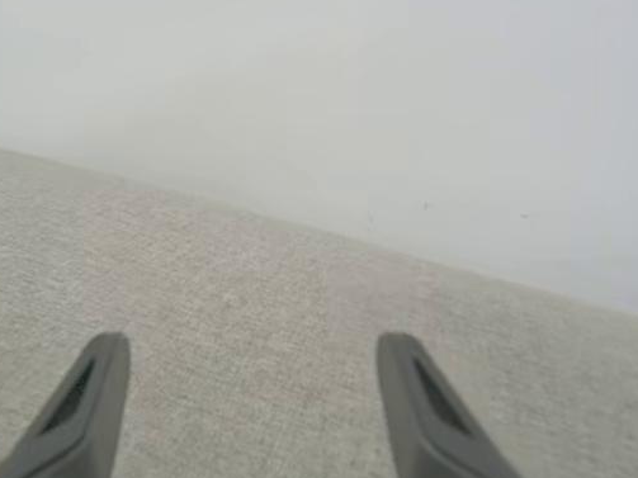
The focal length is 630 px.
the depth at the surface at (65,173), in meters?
0.339 m
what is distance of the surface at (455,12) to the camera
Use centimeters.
44.0 cm
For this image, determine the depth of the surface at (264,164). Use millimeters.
508 mm
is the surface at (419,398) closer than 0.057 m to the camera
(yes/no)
no
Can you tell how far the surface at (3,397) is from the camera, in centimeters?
15.3 cm
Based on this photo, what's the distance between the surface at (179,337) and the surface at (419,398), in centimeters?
12.2 cm
